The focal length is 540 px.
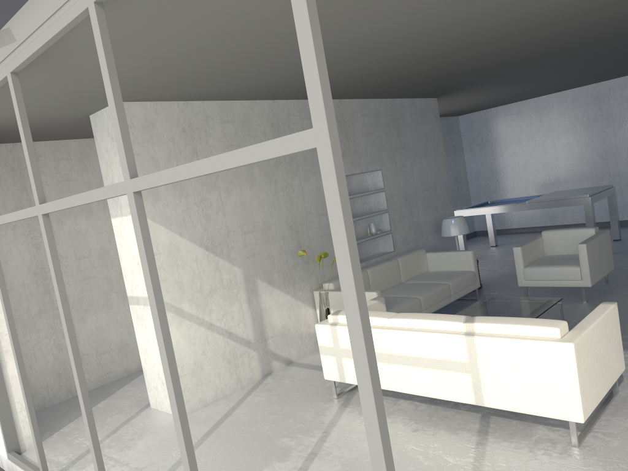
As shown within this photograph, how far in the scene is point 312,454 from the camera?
336 cm

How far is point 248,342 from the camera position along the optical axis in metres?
4.85

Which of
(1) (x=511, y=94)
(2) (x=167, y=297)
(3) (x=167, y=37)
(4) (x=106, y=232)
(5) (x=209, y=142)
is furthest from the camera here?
(1) (x=511, y=94)

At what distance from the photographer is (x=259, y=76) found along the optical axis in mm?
4107

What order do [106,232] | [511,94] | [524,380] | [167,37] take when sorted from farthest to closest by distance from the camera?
[511,94] > [106,232] > [524,380] > [167,37]

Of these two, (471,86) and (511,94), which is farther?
(511,94)

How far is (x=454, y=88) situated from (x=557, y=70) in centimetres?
132

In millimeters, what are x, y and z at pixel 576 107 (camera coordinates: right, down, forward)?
(4599, -2254, 9540)

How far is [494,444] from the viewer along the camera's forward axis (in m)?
3.09

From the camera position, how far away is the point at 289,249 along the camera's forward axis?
5270mm

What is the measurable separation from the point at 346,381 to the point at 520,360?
4.54ft

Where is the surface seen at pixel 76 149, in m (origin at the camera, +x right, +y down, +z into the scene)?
(-2.40, -0.87, 5.50)

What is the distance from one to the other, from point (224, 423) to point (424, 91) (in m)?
4.45

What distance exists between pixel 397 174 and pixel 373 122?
0.71 meters

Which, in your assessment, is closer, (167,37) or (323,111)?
(323,111)

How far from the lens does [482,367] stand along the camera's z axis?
320 cm

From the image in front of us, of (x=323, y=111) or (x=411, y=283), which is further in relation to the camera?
(x=411, y=283)

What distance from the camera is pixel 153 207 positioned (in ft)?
14.0

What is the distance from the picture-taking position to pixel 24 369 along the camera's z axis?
3517 mm

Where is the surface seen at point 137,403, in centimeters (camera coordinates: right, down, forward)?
(-156, 149, 481)

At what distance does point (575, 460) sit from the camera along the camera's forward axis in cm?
280

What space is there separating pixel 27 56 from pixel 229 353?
2.92 meters

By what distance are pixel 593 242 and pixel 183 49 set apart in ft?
14.7
